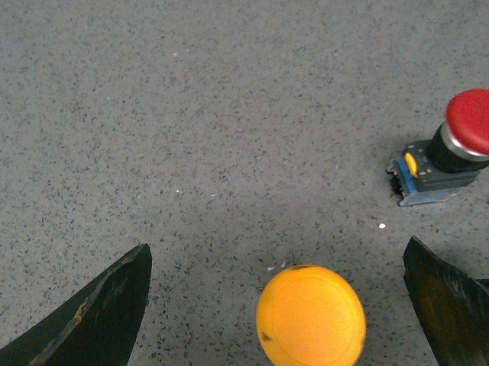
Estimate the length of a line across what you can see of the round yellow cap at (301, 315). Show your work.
True span: about 3.7 cm
Edges: (256, 315), (364, 315)
Span in the image = 364 - 256 = 108 px
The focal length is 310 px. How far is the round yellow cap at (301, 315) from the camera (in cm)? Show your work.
Depth = focal length * true span / span in the image = 310 * 3.7 / 108 = 10.6 cm
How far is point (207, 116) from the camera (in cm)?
23.4
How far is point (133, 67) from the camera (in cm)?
26.0
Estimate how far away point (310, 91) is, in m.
0.24
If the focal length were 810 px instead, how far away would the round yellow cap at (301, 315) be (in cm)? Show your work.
Depth = focal length * true span / span in the image = 810 * 3.7 / 108 = 27.8 cm
